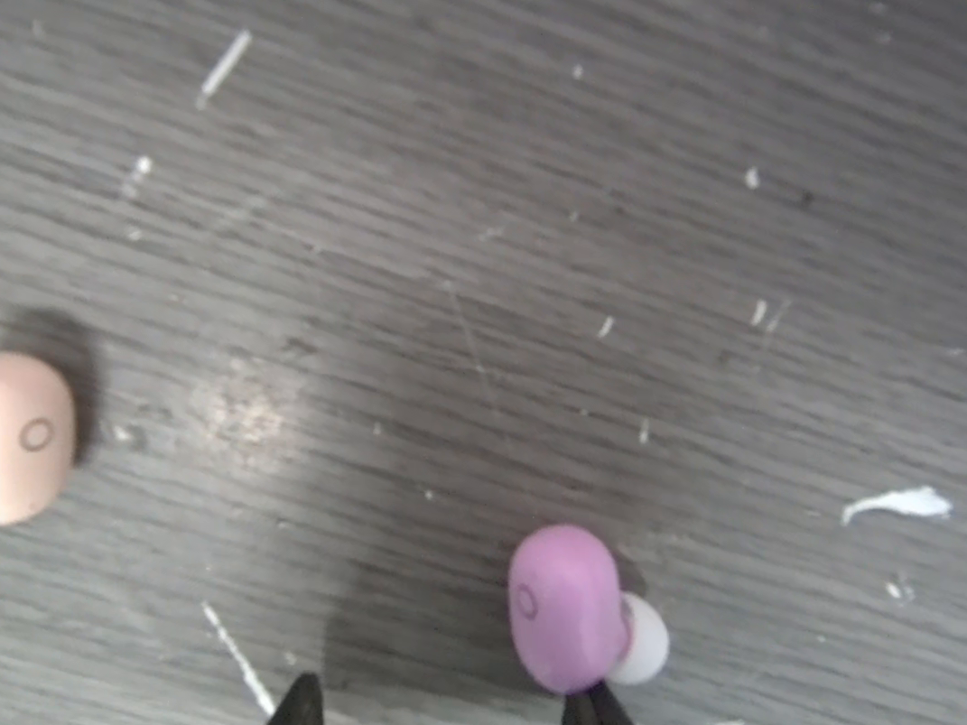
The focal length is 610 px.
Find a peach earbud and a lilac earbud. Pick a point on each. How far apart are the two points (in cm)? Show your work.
Peach earbud: pixel (2, 436), depth ≈ 7.7 cm
Lilac earbud: pixel (563, 608), depth ≈ 8.7 cm
Difference across the image ≈ 7.7 cm
Depth difference = 8.7 - 7.7 = 1.0 cm
Distance = √(difference across the image² + depth difference²) = √(7.7² + 1.0²) = 7.8 cm
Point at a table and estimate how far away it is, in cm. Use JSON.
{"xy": [841, 91], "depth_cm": 7.7}
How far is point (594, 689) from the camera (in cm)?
8.7
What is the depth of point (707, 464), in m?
0.09
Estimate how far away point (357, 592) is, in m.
0.10
